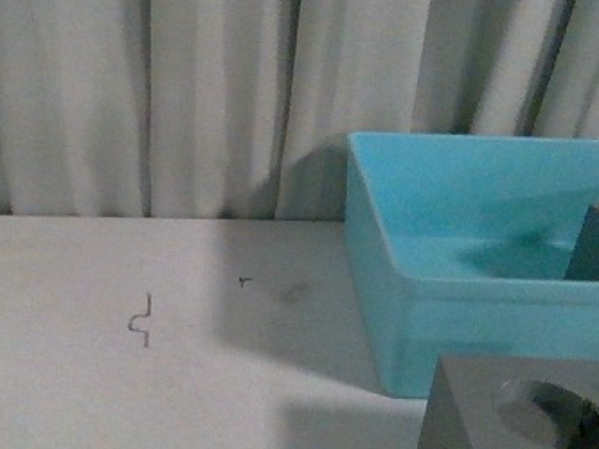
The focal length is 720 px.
Q: Guess how far pixel (x=517, y=272) is from the lens.
A) 124.0 centimetres
B) 64.6 centimetres
C) 33.7 centimetres
D) 17.5 centimetres
A: B)
Q: Guess how far pixel (x=112, y=83) is from the lens.
A) 17.4 centimetres
B) 32.3 centimetres
C) 60.2 centimetres
A: C)
Q: Guess how far pixel (x=567, y=61) is from the lens.
A) 34.4 centimetres
B) 64.7 centimetres
A: B)
